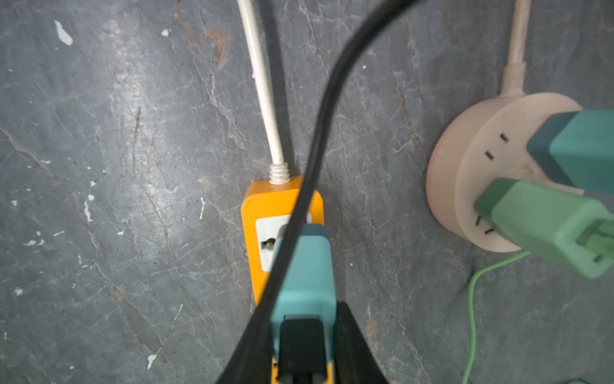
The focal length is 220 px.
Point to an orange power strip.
(x=282, y=199)
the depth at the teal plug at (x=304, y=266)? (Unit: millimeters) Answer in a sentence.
Judging by eye, the teal plug at (x=304, y=266) is 88 mm from the camera.
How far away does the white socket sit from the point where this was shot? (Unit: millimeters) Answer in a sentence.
Along the camera's viewing axis, the white socket is 131 mm out.
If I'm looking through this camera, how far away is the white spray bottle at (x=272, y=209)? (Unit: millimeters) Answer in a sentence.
I don't see the white spray bottle anywhere in the frame.
